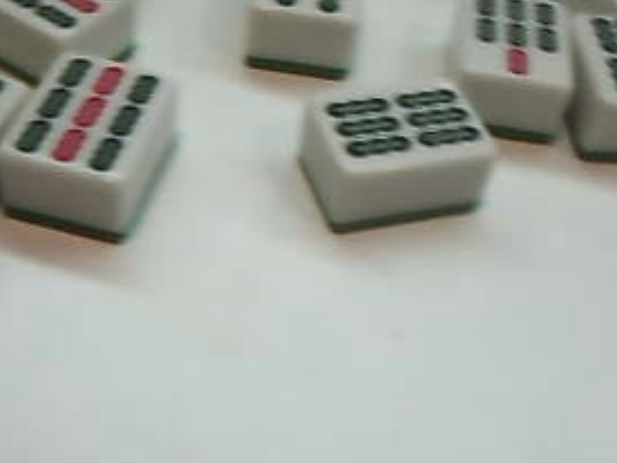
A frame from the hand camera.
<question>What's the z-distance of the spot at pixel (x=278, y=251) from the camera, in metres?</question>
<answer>The spot at pixel (x=278, y=251) sits about 0.256 m away.</answer>
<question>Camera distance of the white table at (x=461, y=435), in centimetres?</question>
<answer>Estimated at 22.5 cm.</answer>
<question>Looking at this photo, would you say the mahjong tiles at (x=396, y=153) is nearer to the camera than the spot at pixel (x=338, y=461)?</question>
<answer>No</answer>
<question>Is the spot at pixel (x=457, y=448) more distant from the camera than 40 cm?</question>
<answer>No</answer>
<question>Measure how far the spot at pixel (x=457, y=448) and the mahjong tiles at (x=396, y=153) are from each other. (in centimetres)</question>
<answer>Looks like 7.5 cm.</answer>
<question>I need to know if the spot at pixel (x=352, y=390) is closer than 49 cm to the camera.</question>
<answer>Yes</answer>
